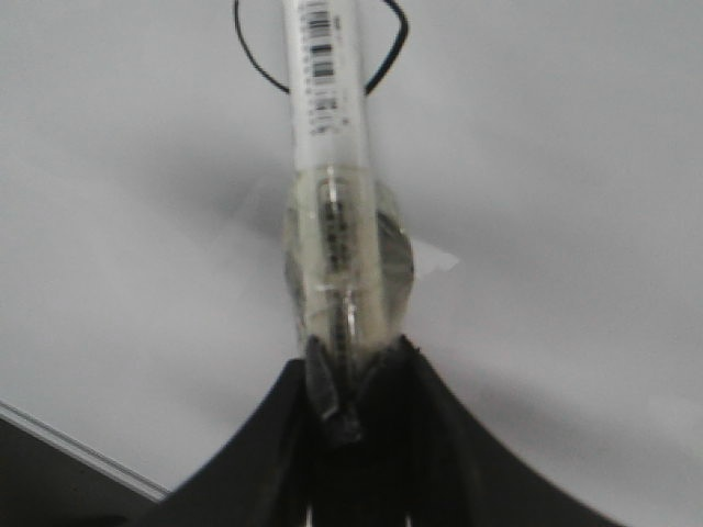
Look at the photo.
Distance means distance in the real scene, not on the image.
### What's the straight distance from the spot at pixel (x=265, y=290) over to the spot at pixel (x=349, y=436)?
Estimated: 11.7 cm.

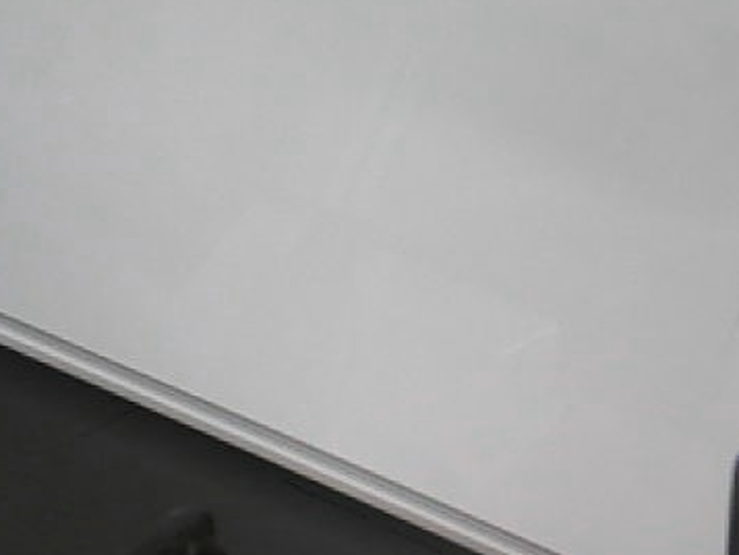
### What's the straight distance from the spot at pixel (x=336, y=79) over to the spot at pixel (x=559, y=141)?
Estimated: 9.4 cm.

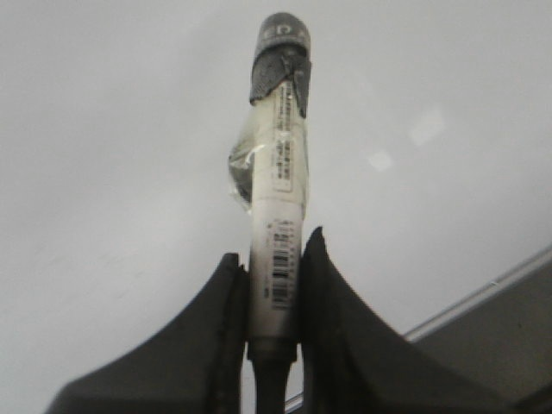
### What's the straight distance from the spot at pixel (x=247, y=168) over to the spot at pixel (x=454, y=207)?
Estimated: 27.1 cm.

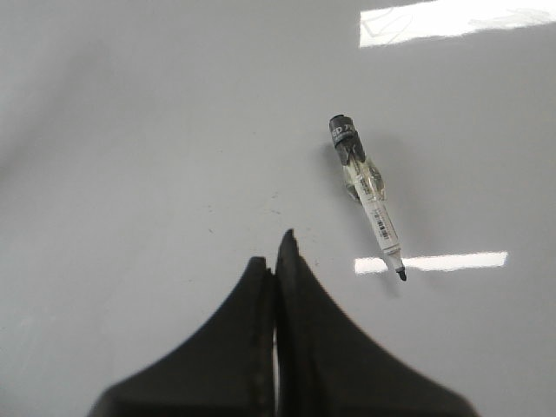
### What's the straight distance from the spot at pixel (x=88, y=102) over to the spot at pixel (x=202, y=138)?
Estimated: 11.7 cm.

